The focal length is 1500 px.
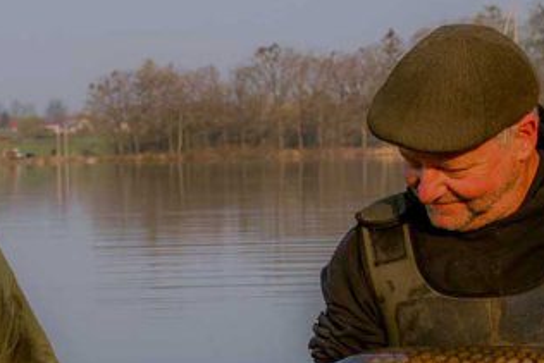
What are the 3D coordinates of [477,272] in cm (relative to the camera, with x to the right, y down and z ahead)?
(48, 21, 353)

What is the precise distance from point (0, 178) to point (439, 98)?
42058 mm

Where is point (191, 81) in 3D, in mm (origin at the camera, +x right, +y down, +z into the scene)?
(-3887, -4836, 72812)

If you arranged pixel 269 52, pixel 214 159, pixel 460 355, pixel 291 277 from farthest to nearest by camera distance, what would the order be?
pixel 269 52, pixel 214 159, pixel 291 277, pixel 460 355

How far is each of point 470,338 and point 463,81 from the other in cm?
61

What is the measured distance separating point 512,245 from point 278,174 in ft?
126

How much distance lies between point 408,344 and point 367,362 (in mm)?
407

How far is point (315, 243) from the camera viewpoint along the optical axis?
17.2 meters

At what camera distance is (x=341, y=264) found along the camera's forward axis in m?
3.67

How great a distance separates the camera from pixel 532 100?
3.39 meters

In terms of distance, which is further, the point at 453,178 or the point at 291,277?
the point at 291,277

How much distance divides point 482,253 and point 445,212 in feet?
0.44

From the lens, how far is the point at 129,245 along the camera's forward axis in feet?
58.0

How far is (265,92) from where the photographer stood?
241 feet

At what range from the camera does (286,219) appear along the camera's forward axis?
21380mm

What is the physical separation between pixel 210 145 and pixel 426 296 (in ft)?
213

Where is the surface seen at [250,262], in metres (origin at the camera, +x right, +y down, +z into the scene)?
(-0.22, 0.82, 15.22)

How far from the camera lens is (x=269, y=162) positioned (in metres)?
57.6

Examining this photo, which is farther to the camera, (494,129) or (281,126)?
(281,126)

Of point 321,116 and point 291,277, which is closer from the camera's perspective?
point 291,277

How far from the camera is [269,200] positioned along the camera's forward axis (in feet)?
88.0

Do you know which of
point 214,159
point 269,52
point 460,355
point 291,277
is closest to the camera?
point 460,355

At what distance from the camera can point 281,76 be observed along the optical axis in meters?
74.8
